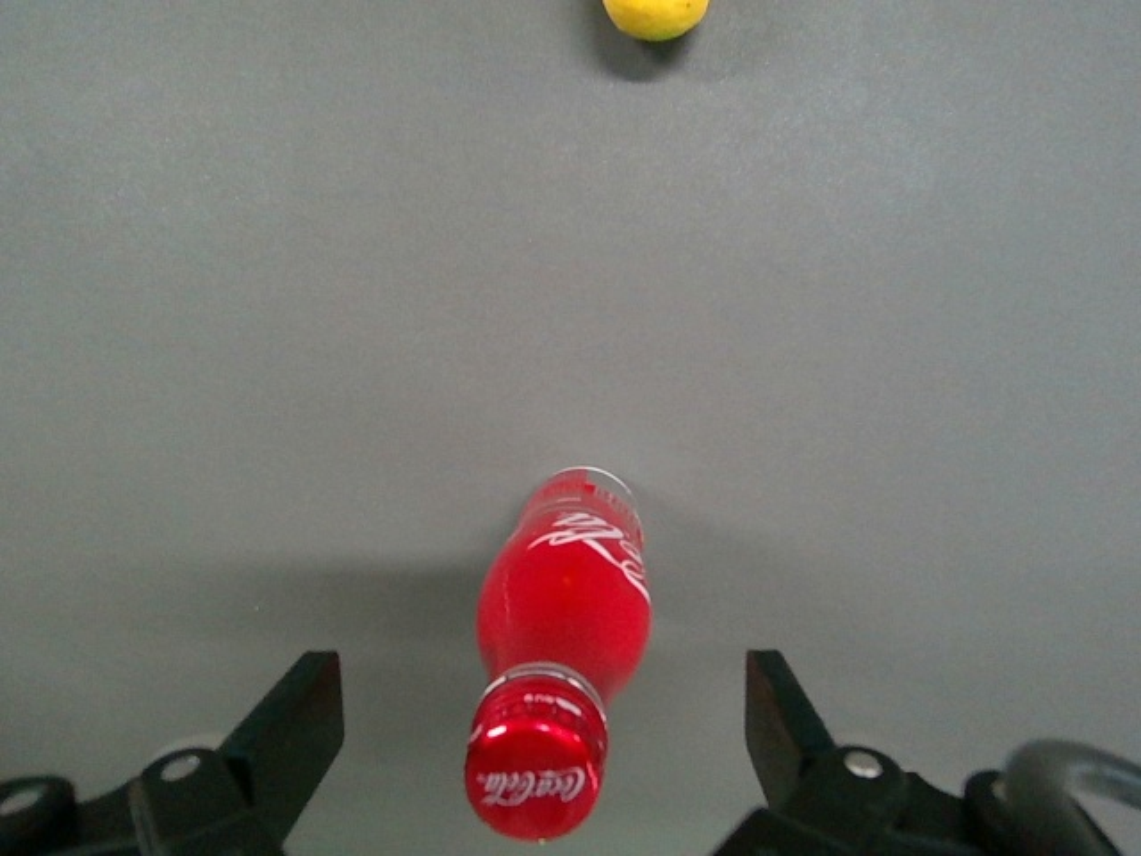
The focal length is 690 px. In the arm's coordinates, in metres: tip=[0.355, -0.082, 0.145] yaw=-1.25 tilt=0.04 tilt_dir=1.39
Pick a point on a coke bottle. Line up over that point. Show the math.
Coke bottle: at (564, 598)
Going straight down, the gripper lands at: (535, 664)
Gap right in the image ≈ 0.005 m
Gap up in the image ≈ 0.009 m
Image right, in the arm's axes = (cos(yaw), sin(yaw)) = (cos(-1.25), sin(-1.25)) = (0.315, -0.949)
Image up, in the arm's axes = (-sin(yaw), cos(yaw)) = (0.949, 0.315)
Move = gap right · image right + gap up · image up = 0.005 · (0.315, -0.949) + 0.009 · (0.949, 0.315) = (0.010, -0.002) m
New position = tip + move = (0.355, -0.082) + (0.010, -0.002) = (0.365, -0.084) m
Length of the move = √(0.010² + (-0.002)²) = 0.010 m
Lined up before moving (within 0.02 m)? 0.010 < 0.02, so yes
